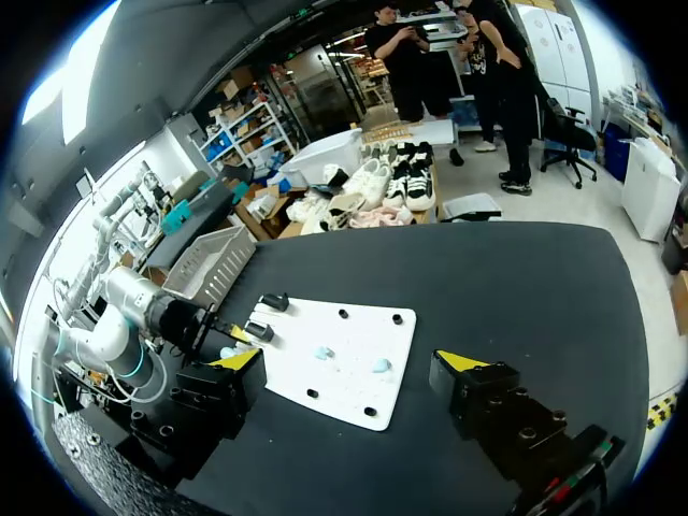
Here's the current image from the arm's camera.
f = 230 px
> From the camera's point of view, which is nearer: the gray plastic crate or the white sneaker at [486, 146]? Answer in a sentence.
The gray plastic crate is nearer.
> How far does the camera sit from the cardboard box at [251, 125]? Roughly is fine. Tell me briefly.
Somewhere near 289 cm.
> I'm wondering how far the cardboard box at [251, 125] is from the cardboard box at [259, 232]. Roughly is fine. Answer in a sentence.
I'd say 262 cm.
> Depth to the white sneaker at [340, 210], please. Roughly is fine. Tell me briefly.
Maybe 82 cm.
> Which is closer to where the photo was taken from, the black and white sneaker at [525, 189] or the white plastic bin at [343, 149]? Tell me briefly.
Closer: the white plastic bin
